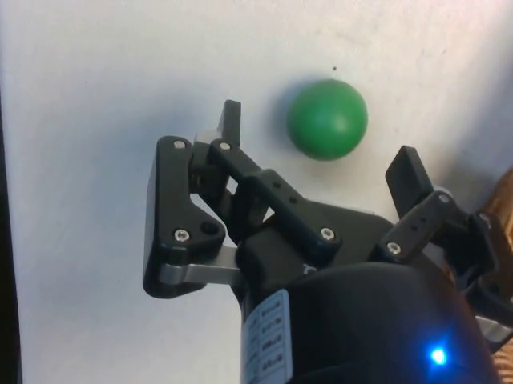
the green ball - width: 4.2cm
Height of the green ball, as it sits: 4.3cm
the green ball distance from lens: 25.0cm
